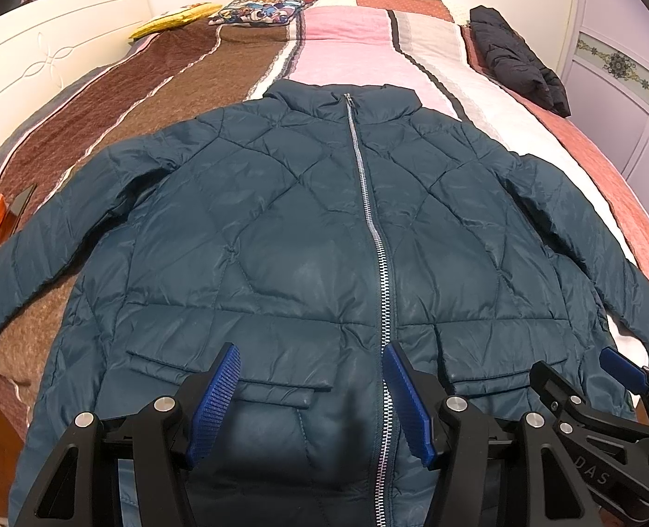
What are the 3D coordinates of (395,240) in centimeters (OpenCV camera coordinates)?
(5.7, -1.8, 22.5)

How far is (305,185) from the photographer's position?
0.268 meters

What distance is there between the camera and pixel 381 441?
146mm

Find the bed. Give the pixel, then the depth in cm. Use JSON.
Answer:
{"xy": [349, 35], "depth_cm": 86.4}

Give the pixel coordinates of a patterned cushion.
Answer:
(261, 9)

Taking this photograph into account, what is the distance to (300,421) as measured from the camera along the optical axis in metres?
0.149

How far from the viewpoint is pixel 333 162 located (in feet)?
0.969

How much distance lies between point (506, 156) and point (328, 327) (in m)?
0.359

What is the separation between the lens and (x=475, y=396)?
161 mm

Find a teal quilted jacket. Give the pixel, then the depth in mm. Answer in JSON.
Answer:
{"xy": [292, 233], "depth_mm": 221}

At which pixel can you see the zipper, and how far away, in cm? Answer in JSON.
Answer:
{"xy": [369, 216], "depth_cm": 24.8}

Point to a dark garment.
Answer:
(516, 58)

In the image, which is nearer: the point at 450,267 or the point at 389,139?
the point at 450,267

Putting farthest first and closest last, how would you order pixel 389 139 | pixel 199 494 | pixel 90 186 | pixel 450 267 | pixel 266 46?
pixel 266 46 > pixel 389 139 > pixel 90 186 > pixel 450 267 > pixel 199 494

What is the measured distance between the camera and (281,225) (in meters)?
0.226

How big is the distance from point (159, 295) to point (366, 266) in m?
0.154

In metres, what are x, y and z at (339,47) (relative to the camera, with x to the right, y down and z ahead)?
(0.062, -0.740, 0.779)

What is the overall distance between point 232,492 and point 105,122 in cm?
68.8

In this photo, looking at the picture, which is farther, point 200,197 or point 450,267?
point 200,197

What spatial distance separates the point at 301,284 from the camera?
195mm

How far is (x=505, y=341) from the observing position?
0.177m

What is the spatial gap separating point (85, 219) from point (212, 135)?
0.600ft
